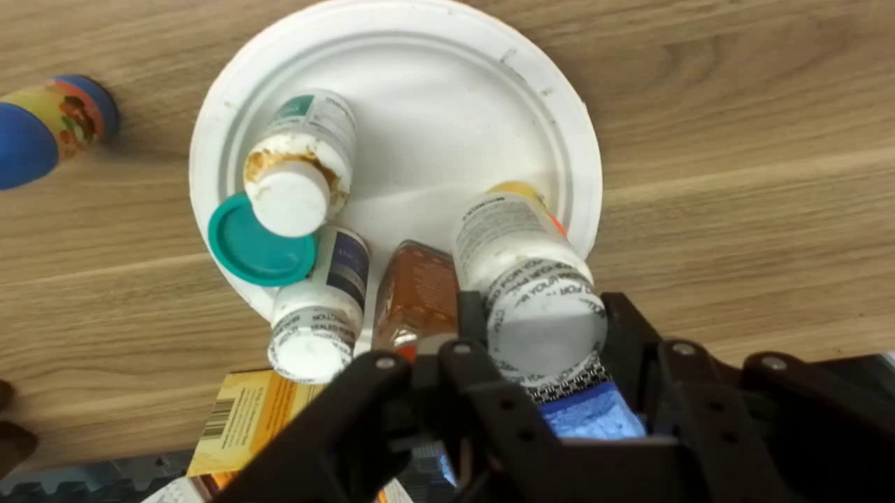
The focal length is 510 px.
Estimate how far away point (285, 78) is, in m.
0.243
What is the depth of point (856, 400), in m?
0.105
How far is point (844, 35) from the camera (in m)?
0.259
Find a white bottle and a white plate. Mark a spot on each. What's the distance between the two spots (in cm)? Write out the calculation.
White bottle: at (296, 170), depth ≈ 18.6 cm
White plate: at (470, 110), depth ≈ 26.8 cm
Offset in the image plane ≈ 8.0 cm
Depth offset = 26.8 - 18.6 = 8.2 cm
Total distance = √(offset in the image plane² + depth offset²) = √(8.0² + 8.2²) = 11.5 cm
